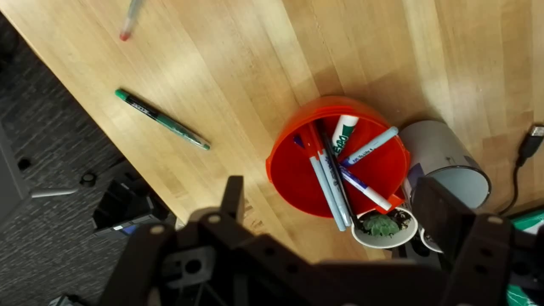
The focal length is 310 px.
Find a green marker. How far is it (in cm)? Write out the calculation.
Location: (159, 117)
Edges: (115, 90), (210, 148)
Apparent size = √((210 - 115)² + (148 - 90)²) = 111 px
Real size ≈ 13.6 cm
Distance = focal length × real size / apparent size = 310 × 13.6 / 111 = 38.0 cm
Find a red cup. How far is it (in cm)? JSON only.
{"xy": [380, 169], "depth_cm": 35.5}
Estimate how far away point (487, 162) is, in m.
0.395
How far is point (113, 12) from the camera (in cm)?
33.8
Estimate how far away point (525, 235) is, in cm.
11.4
